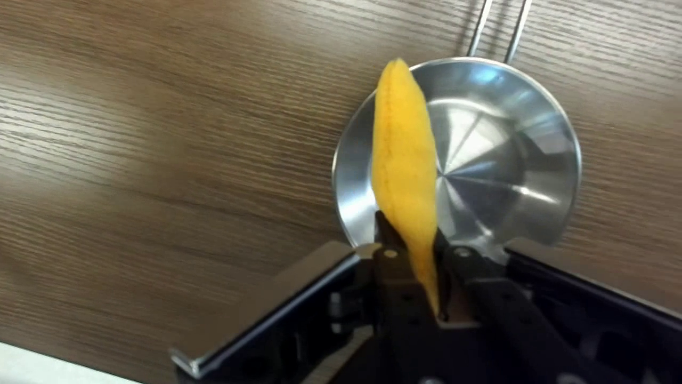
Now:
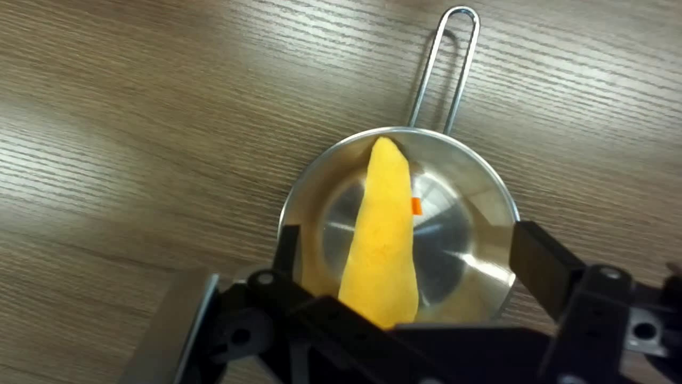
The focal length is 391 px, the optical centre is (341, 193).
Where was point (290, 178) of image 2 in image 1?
[340, 117]
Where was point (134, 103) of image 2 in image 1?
[181, 43]
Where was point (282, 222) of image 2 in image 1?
[337, 161]
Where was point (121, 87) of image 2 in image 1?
[167, 27]
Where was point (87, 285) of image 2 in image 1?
[143, 226]
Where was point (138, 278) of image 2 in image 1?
[192, 219]
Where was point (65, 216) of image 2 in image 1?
[118, 160]
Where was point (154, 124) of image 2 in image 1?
[202, 64]
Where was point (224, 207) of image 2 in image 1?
[274, 147]
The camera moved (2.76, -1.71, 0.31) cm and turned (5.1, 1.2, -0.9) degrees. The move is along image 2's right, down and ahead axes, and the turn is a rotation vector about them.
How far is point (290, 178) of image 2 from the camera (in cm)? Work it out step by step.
Same point in image 1: (340, 117)
Lens distortion: small
Without the rotation = (340, 117) rotated by (-5.1, -1.2, 0.9) degrees = (333, 153)
Parallax in x = 333 − 290 = 43 px
Pixels from centre = 333 − 341 = -8 px
Depth = (focal length × move right − pixels from centre × move ahead) / parallax = (391 × 2.76 − (-8) × 0.31) / 43 = (1079.16 − (-2.48)) / 43 = 1081.64 / 43 = 25.2 cm
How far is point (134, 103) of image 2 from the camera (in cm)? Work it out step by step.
Same point in image 1: (181, 43)
Lens distortion: small
Without the rotation = (181, 43) rotated by (-5.1, -1.2, 0.9) degrees = (178, 78)
Parallax in x = 178 − 134 = 44 px
Pixels from centre = 178 − 341 = -163 px
Depth = (focal length × move right − pixels from centre × move ahead) / parallax = (391 × 2.76 − (-163) × 0.31) / 44 = (1079.16 − (-50.53)) / 44 = 1129.69 / 44 = 25.7 cm
